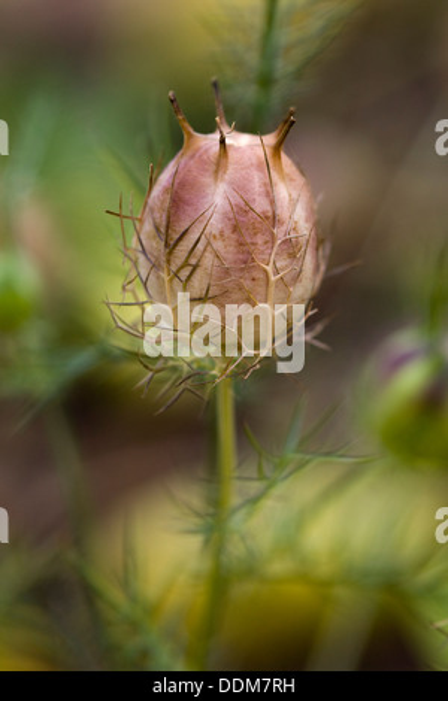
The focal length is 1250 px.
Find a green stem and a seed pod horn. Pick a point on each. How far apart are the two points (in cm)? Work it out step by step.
Green stem: at (218, 528), depth ≈ 17.0 cm
Seed pod horn: at (181, 118), depth ≈ 14.3 cm
Difference across the image ≈ 5.1 cm
Depth difference = 17.0 - 14.3 = 2.7 cm
Distance = sqrt(difference across the image^2 + depth difference^2) = sqrt(5.1^2 + 2.7^2) = 5.8 cm
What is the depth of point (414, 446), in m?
0.193
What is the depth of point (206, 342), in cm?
14.6
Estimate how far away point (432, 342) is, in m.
0.195
